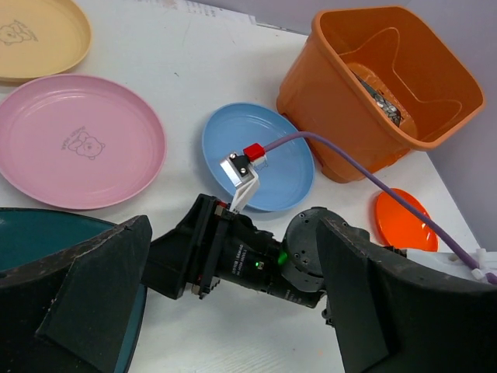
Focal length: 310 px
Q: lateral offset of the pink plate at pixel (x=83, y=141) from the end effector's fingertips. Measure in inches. left by 8
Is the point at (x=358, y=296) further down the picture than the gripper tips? yes
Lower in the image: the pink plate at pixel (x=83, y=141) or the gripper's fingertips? the gripper's fingertips
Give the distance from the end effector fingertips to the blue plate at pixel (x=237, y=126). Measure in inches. 15
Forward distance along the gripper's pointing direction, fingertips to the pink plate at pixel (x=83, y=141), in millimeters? 221
